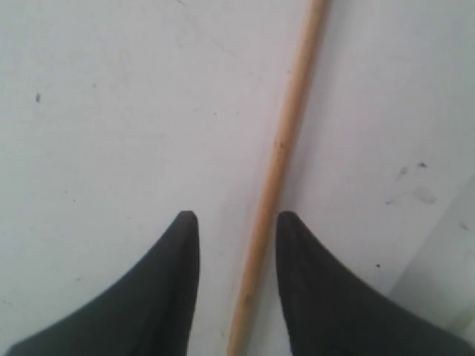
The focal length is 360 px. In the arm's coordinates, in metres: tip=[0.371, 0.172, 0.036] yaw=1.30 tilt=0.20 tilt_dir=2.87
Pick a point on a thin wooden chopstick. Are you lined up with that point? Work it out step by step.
Thin wooden chopstick: pixel (286, 125)
Going straight down, the gripper lands at: (234, 223)
Offset right in the image ≈ 0.021 m
Offset up in the image ≈ 0.042 m
Image right, in the arm's axes = (cos(yaw), sin(yaw)) = (cos(1.30), sin(1.30)) = (0.267, 0.964)
Image up, in the arm's axes = (-sin(yaw), cos(yaw)) = (-0.964, 0.267)
Move = offset right · image right + offset up · image up = 0.021 · (0.267, 0.964) + 0.042 · (-0.964, 0.267) = (-0.035, 0.031) m
Target = tip + move = (0.371, 0.172) + (-0.035, 0.031) = (0.336, 0.203) m
Length of the move = √((-0.035)² + 0.031²) = 0.047 m
Lined up (within 0.02 m)? 0.047 ≥ 0.02, so no
